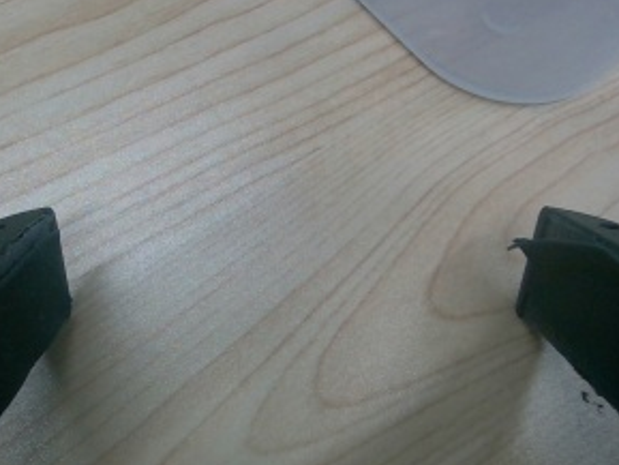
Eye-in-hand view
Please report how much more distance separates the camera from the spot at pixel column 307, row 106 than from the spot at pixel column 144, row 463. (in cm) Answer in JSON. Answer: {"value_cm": 3.4}
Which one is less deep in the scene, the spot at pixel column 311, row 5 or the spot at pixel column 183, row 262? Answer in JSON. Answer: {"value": "spot at pixel column 183, row 262"}
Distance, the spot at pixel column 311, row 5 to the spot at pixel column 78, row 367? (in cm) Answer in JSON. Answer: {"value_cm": 11.0}
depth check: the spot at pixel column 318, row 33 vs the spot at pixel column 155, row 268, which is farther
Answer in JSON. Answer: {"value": "spot at pixel column 318, row 33"}
